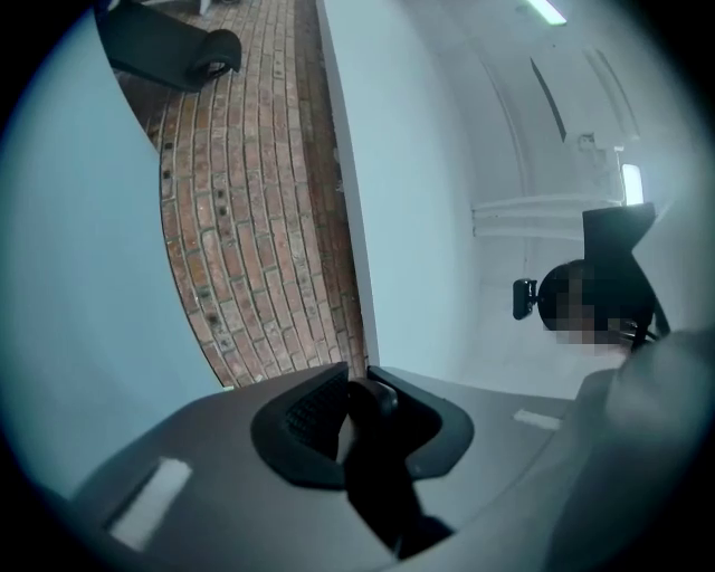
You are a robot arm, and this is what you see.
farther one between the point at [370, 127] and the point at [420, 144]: The point at [420, 144]
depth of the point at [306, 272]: 66.8 cm
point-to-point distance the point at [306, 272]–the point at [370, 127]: 69.1 cm
